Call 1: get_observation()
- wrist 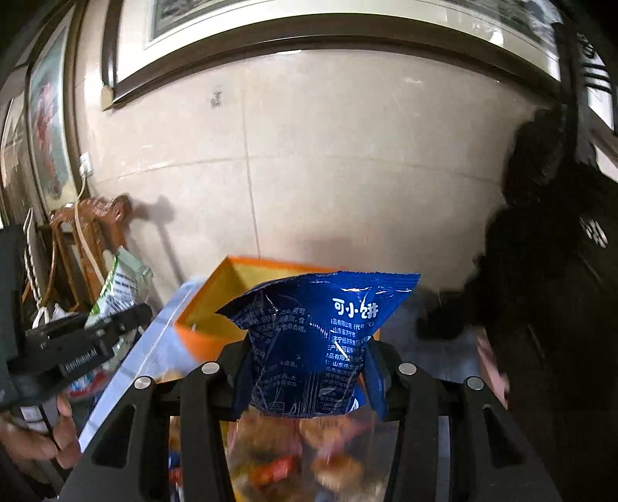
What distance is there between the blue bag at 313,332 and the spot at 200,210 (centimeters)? I'd say 50.0 centimetres.
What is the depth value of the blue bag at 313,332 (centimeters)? It's about 9.8 centimetres away.
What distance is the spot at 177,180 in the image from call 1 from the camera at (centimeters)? Roughly 46.6 centimetres.
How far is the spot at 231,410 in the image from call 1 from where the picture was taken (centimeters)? The camera is 6.0 centimetres from the spot at 231,410 in the image from call 1.
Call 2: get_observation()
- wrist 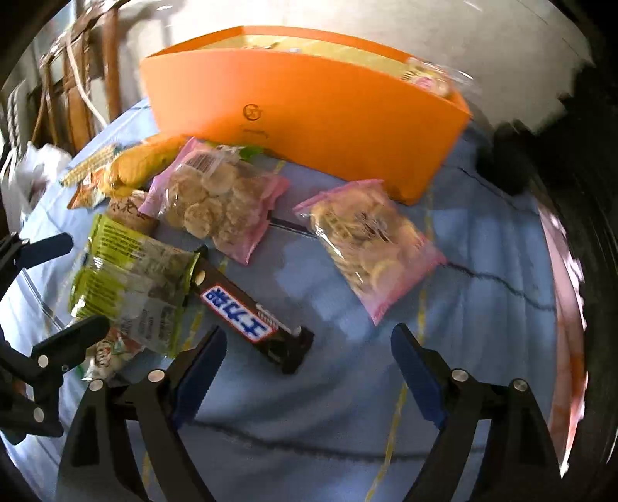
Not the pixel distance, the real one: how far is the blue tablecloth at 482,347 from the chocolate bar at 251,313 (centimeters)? Looks like 19.0 centimetres.
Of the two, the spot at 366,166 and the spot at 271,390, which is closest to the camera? The spot at 271,390 is closer.
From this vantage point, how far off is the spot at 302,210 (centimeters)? 18.2 centimetres from the camera.
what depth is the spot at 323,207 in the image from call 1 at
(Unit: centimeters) It's about 44.0 centimetres away.
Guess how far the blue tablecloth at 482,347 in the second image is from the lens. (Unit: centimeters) About 15.8 centimetres from the camera.
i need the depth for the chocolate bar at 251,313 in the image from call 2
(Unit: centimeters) It's 13.8 centimetres away.
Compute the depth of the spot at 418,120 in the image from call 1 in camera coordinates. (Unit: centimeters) Estimated at 31.0 centimetres.
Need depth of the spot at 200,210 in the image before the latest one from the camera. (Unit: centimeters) Looks like 50.2 centimetres.
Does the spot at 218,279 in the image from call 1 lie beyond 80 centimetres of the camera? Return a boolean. False
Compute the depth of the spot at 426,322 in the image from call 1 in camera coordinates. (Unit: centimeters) About 44.8 centimetres.
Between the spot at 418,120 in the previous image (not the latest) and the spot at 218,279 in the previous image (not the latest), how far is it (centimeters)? Just about 48.5 centimetres.
